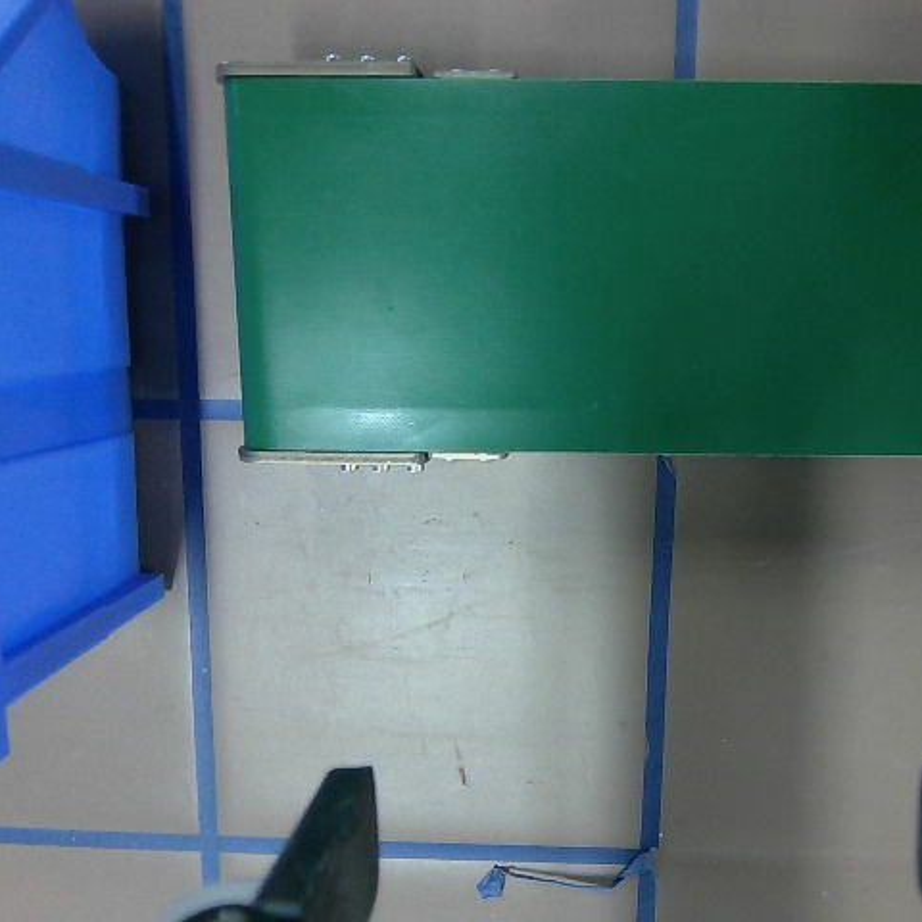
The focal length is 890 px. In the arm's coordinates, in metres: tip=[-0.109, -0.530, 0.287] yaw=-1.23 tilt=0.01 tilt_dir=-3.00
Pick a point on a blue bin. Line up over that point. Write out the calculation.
Blue bin: at (54, 581)
Spot straight below the gripper: (616, 507)
Error right in the image ≈ -0.242 m
Error up in the image ≈ -0.012 m
Image right, in the arm's axes = (cos(yaw), sin(yaw)) = (cos(-1.23), sin(-1.23)) = (0.334, -0.942)
Image up, in the arm's axes = (-sin(yaw), cos(yaw)) = (0.942, 0.334)
Move = error right * image right + error up * image up = -0.242 * (0.334, -0.942) + (-0.012) * (0.942, 0.334) = (-0.092, 0.224) m
Target = tip + move = (-0.109, -0.530) + (-0.092, 0.224) = (-0.201, -0.306) m
Length of the move = sqrt((-0.092)^2 + 0.224^2) = 0.242 m
Lined up already (within 0.02 m)? 0.242 >= 0.02, so no
